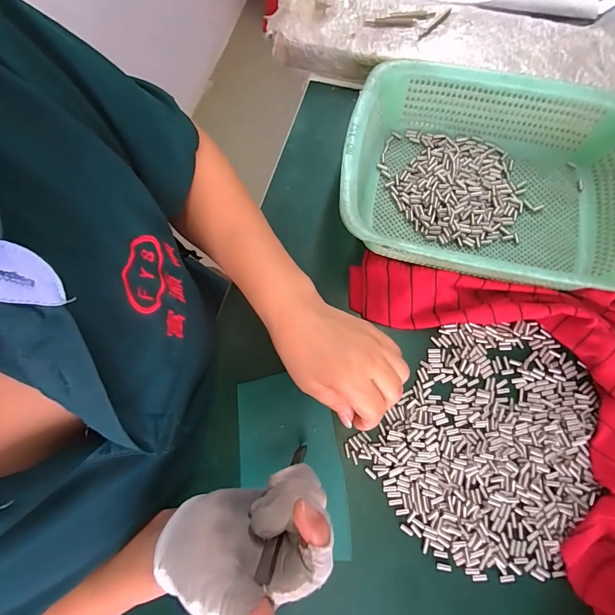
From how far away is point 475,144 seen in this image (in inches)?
15.84

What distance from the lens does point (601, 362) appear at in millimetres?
312

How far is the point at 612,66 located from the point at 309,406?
1.714 feet

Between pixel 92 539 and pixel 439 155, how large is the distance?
471mm

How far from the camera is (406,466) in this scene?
12.82 inches

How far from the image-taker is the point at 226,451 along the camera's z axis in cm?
34.8

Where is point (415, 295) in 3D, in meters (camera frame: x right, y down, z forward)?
(0.116, -0.012, 0.354)

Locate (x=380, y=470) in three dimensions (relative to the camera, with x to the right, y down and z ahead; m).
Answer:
(0.072, 0.159, 0.327)

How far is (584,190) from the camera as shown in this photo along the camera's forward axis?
0.377 metres

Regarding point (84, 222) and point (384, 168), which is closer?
point (84, 222)

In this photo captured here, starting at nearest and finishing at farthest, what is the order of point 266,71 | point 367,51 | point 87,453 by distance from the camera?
1. point 87,453
2. point 367,51
3. point 266,71

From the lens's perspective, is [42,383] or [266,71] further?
[266,71]

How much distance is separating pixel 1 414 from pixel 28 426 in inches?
0.63

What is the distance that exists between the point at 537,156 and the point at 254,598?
1.649 feet

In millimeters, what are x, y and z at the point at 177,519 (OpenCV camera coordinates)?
(-93, 157, 257)

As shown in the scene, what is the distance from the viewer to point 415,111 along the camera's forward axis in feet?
1.312

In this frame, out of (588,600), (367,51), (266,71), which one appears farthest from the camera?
(266,71)

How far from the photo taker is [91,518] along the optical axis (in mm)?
220

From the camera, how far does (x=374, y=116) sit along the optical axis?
1.189 feet

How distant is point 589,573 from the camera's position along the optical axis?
0.284 m

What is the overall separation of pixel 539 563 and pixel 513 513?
45 mm

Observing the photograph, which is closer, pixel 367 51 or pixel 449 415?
pixel 449 415

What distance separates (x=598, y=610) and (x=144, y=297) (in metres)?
0.446
